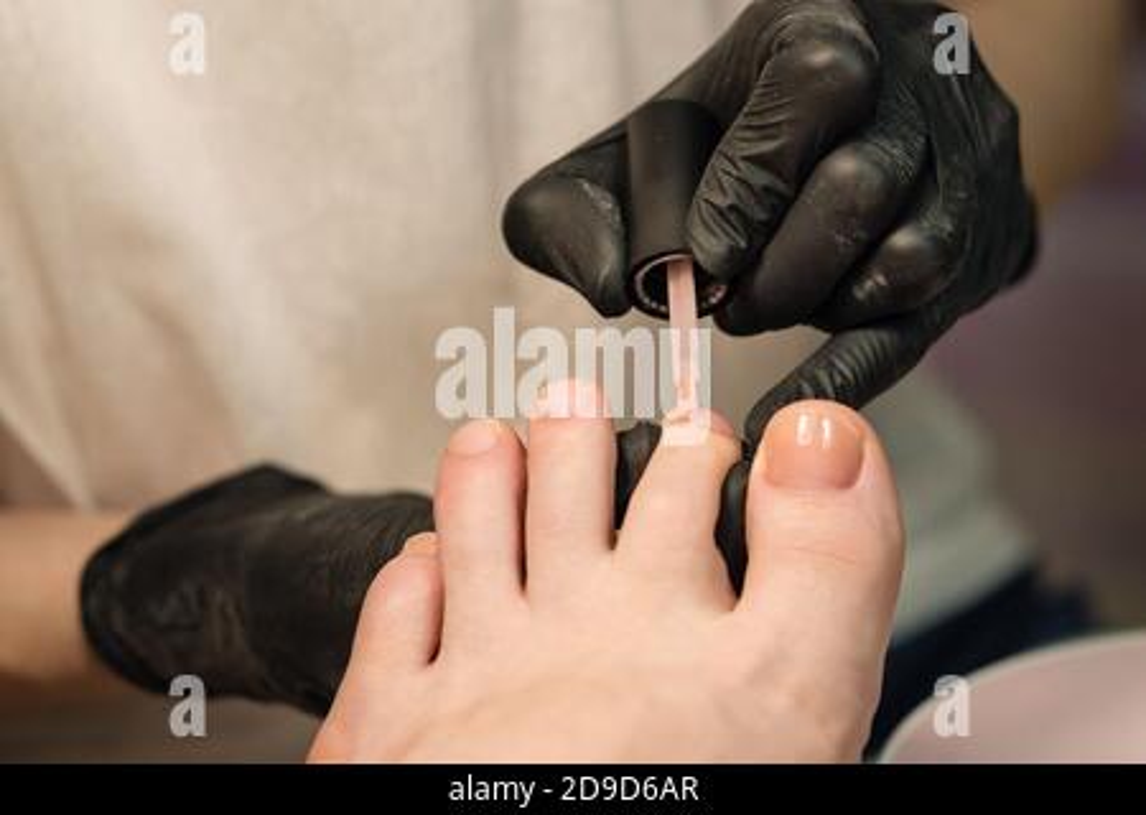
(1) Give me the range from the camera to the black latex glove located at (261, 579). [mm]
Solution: 534 millimeters
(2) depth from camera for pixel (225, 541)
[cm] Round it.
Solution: 56 centimeters
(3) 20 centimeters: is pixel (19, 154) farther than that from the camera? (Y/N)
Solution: Y
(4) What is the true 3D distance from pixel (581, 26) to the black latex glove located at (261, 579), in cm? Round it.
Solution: 16 centimeters
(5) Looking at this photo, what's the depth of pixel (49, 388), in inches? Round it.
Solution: 23 inches
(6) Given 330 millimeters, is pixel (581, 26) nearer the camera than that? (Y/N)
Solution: N
